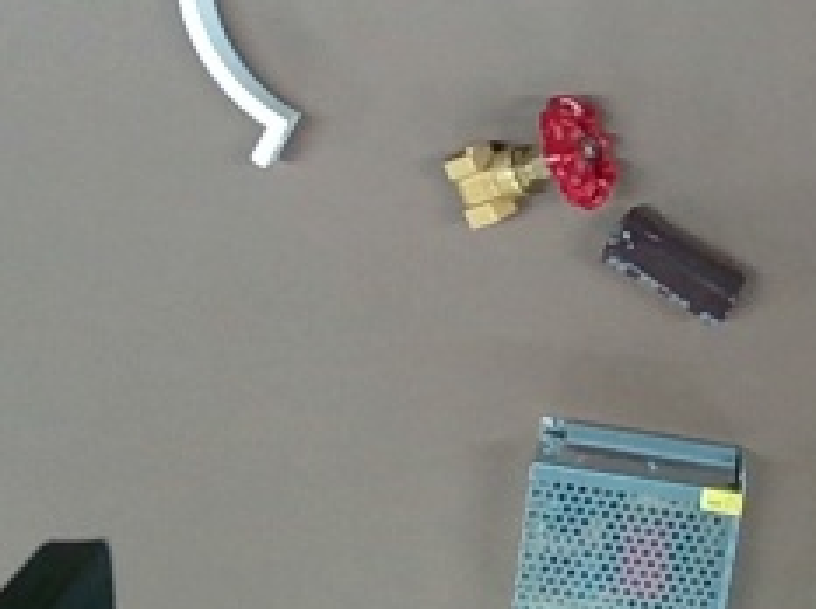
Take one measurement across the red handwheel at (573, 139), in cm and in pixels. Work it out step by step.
Actual span: about 4.9 cm
Edge pixels: (556, 100), (602, 203)
Span in pixels = sqrt((602 - 556)^2 + (203 - 100)^2) = 113 px
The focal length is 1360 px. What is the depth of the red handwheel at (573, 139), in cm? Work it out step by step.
Depth = focal length * actual span / span in pixels = 1360 * 4.9 / 113 = 59.0 cm
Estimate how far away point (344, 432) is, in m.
0.668
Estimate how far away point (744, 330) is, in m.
0.644
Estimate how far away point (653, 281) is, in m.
0.617
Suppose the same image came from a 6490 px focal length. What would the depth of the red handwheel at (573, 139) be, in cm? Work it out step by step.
Depth = focal length * actual span / span in pixels = 6490 * 4.9 / 113 = 281.4 cm
